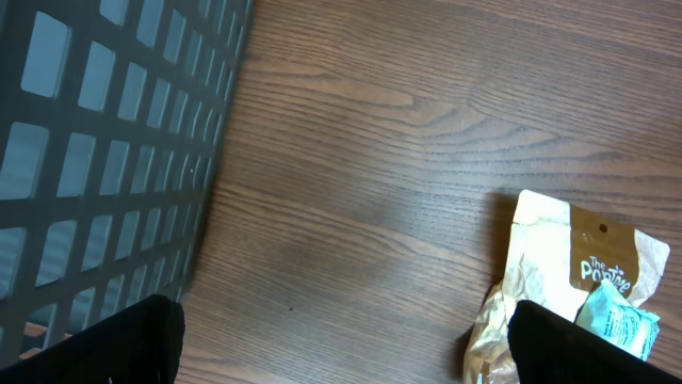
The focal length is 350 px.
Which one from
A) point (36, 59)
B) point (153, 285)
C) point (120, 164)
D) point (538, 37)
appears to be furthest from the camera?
point (538, 37)

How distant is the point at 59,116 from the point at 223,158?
0.660ft

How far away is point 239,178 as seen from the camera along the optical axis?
0.324m

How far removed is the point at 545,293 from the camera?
25.8 cm

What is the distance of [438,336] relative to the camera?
1.027 ft

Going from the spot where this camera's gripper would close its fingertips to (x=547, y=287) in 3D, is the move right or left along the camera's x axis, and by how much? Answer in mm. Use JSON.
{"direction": "right", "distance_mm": 155}

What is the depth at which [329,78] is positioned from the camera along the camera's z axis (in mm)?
317

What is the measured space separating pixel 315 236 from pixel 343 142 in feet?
0.295

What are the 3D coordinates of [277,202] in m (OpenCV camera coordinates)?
(-0.060, 0.008, 0.323)

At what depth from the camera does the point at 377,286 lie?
317 millimetres

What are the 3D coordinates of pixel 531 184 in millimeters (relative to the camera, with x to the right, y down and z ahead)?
(168, -8, 305)

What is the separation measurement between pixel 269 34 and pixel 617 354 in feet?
1.095

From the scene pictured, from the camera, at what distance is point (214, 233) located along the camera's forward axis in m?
0.327

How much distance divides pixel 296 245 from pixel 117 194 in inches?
6.86

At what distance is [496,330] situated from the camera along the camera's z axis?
29.1 centimetres

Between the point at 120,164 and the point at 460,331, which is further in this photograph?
the point at 460,331

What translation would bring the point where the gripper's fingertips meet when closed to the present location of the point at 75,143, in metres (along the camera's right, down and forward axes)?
(-0.104, -0.053, 0.040)

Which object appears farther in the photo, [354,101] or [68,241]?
[354,101]

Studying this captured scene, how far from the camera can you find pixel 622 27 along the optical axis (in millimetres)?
298

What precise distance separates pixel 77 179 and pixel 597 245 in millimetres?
331

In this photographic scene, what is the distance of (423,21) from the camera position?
310mm

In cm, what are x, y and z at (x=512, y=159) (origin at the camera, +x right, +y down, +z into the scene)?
(15.1, -3.0, 30.6)

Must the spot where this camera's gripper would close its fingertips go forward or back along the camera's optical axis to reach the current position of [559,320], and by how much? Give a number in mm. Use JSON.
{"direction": "back", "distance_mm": 17}

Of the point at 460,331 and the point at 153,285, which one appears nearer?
the point at 153,285

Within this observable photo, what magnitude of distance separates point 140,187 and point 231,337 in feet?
0.652

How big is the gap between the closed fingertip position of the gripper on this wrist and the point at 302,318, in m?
0.245

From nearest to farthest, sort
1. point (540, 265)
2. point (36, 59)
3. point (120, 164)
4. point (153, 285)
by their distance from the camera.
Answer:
point (36, 59) → point (120, 164) → point (153, 285) → point (540, 265)
